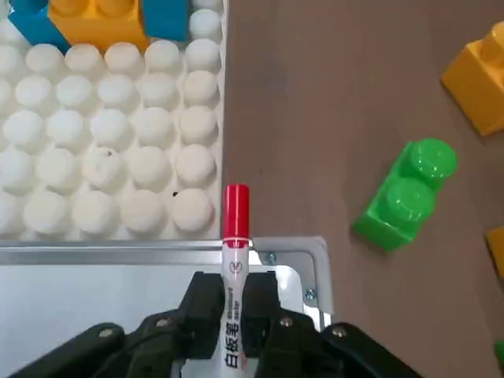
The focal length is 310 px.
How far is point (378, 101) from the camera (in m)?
0.257
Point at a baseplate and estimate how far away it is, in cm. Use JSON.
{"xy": [101, 158], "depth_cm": 20.1}
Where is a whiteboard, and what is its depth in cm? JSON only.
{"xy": [94, 283], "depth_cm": 18.5}
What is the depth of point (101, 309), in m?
0.180
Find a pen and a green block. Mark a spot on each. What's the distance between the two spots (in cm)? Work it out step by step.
Pen: pixel (235, 259), depth ≈ 13.5 cm
Green block: pixel (406, 194), depth ≈ 16.9 cm
Gap across the image ≈ 9.7 cm
Depth gap = 16.9 - 13.5 = 3.4 cm
Straight-line distance = √(gap across the image² + depth gap²) = √(9.7² + 3.4²) = 10.3 cm
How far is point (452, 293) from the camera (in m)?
0.201
